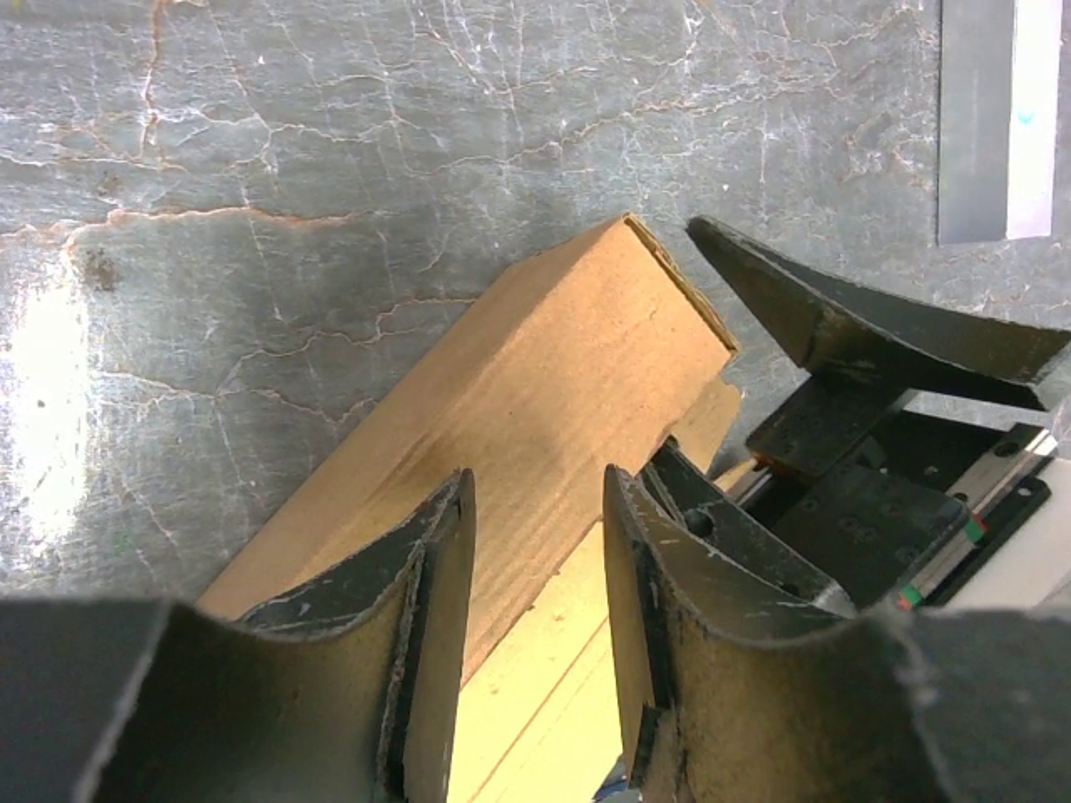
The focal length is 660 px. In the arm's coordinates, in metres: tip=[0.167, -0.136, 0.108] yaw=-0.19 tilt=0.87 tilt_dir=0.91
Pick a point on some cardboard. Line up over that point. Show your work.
Cardboard: pixel (563, 377)
Where the gripper would land: (511, 477)
Gap right in the image ≈ 0.015 m
Gap up in the image ≈ 0.024 m
Image right, in the arm's axes = (cos(yaw), sin(yaw)) = (cos(-0.19), sin(-0.19)) = (0.982, -0.189)
Image up, in the arm's axes = (-sin(yaw), cos(yaw)) = (0.189, 0.982)
Move = gap right × image right + gap up × image up = 0.015 × (0.982, -0.189) + 0.024 × (0.189, 0.982) = (0.019, 0.021) m
Target = tip + move = (0.167, -0.136) + (0.019, 0.021) = (0.186, -0.115) m
Length of the move = √(0.019² + 0.021²) = 0.028 m
Lined up before moving (within 0.02 m)? 0.028 ≥ 0.02, so no
